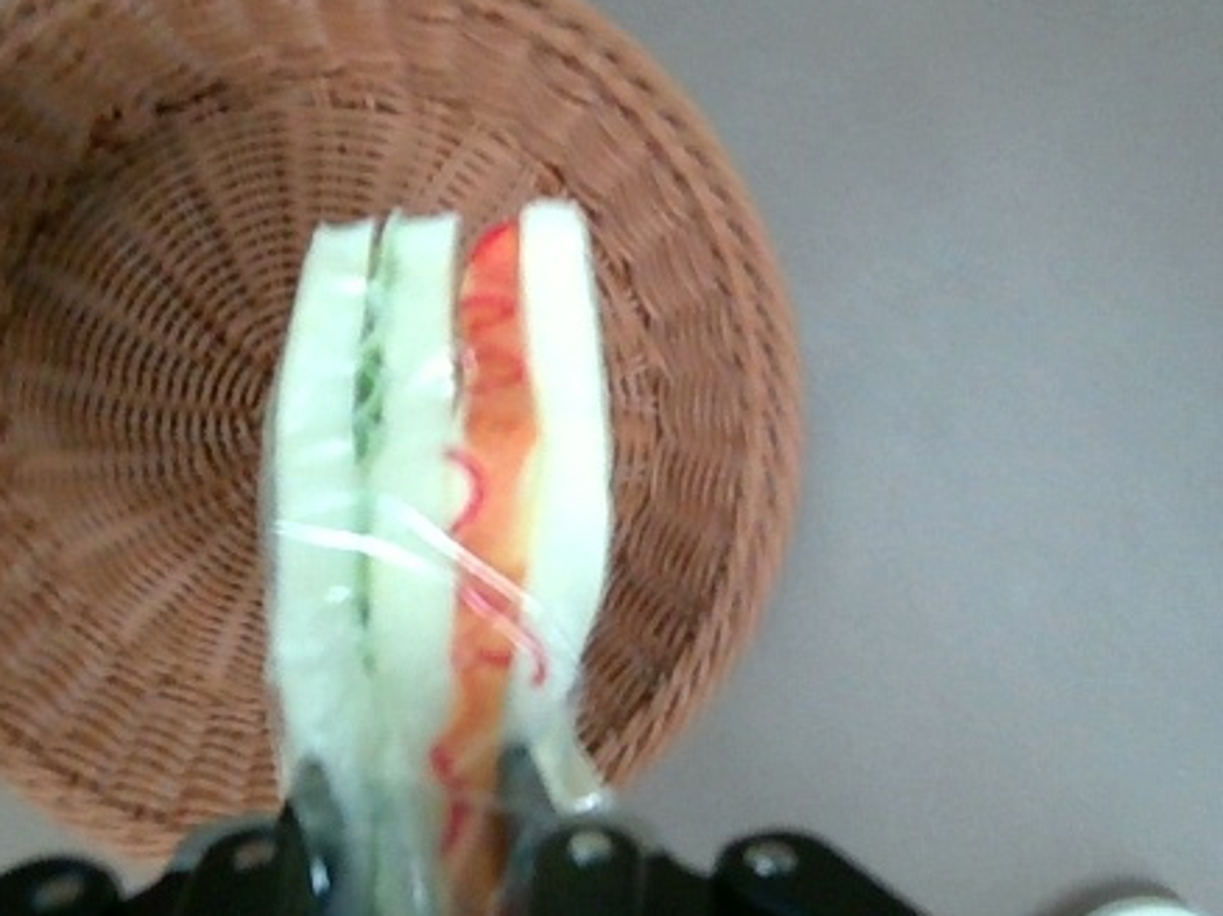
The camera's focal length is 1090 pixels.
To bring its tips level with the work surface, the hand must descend 8.3 inches.
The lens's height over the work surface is 14.3 inches.
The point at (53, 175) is 0.8 inches above the work surface.
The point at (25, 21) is 2.3 inches above the work surface.
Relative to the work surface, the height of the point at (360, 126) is 0.6 inches.
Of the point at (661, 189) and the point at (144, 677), the point at (144, 677) is lower.
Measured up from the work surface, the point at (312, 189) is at 0.6 inches.
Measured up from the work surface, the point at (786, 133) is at 0.0 inches.
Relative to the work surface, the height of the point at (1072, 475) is 0.0 inches.
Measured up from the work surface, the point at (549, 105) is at 1.3 inches.
